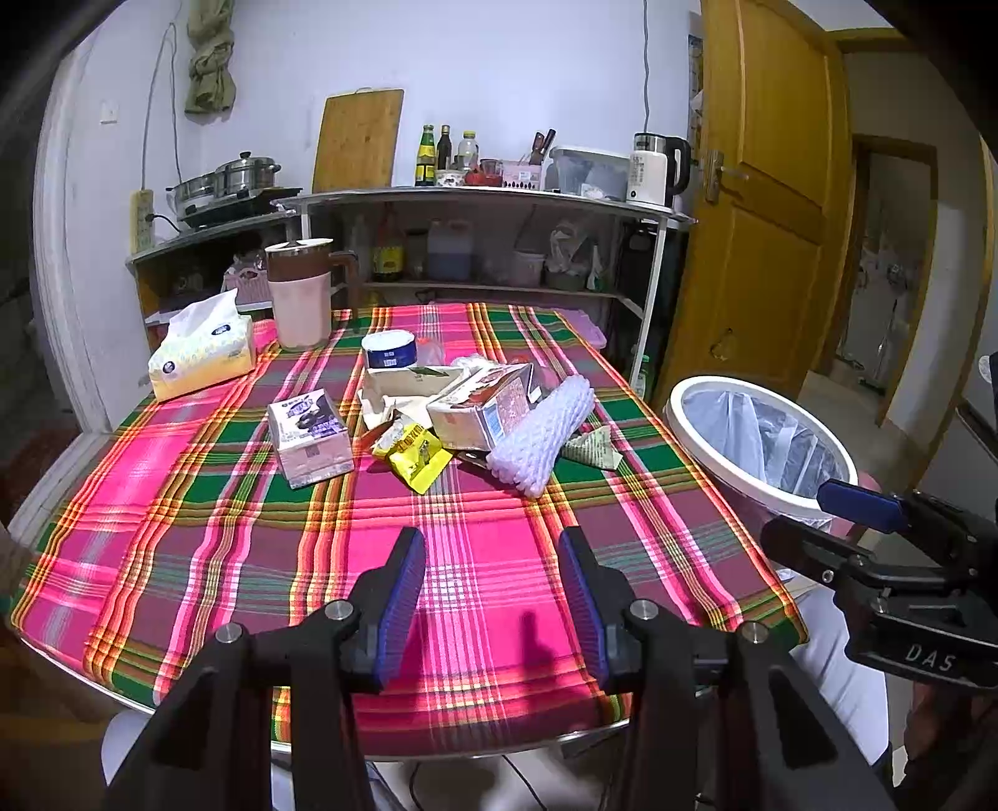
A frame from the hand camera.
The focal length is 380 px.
**Is the blue-and-white tub @ (390, 350) skinnier than 2 centimeters?**
No.

**The small milk carton @ (309, 437) is the destination. Which way should the folded paper scrap be pushed: left or right?**
Left.

**If the pink kettle jug stays put, does the opened cardboard box @ (487, 406) need a nudge closer to the camera or farther from the camera to meet it?**
Farther.

**I need the tissue pack at the folded paper scrap. Do I move it left or right in the picture?**
Right.

